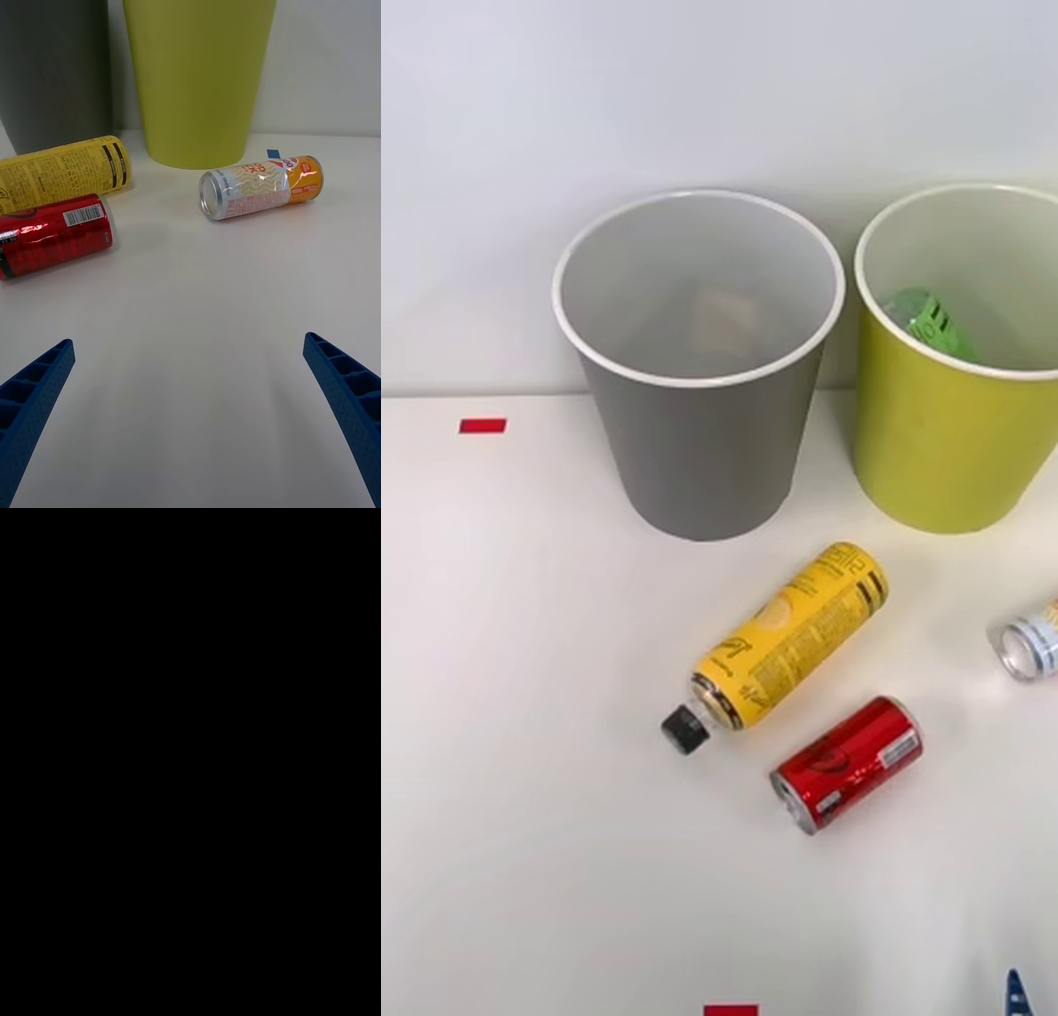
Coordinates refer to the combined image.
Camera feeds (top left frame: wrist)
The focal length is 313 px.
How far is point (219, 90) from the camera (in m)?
0.378
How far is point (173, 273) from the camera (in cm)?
27.6
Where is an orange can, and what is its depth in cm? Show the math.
Location: (260, 187)
Endpoints: (200, 198), (323, 175)
Size in pixels = sqrt((323 - 200)^2 + (198 - 175)^2) = 125 px
Actual size ≈ 14.0 cm
Distance from the camera = focal length * actual size / size in pixels = 313 * 14.0 / 125 = 35.1 cm
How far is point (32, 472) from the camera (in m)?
0.158
